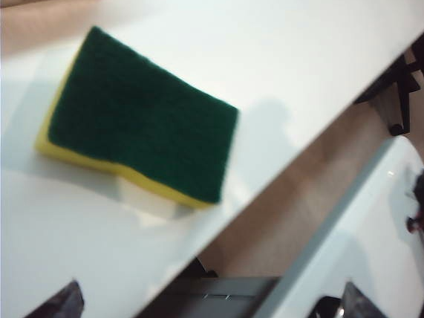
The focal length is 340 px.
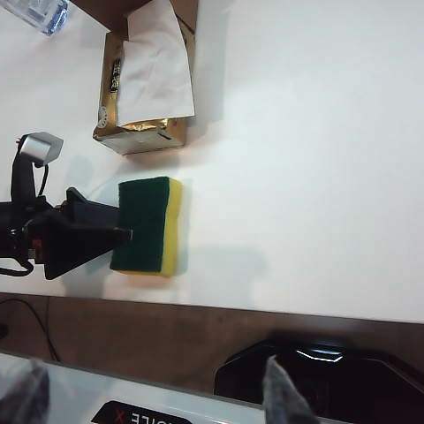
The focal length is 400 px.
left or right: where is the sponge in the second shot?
Left

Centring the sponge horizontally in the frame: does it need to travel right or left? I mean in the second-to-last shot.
Right

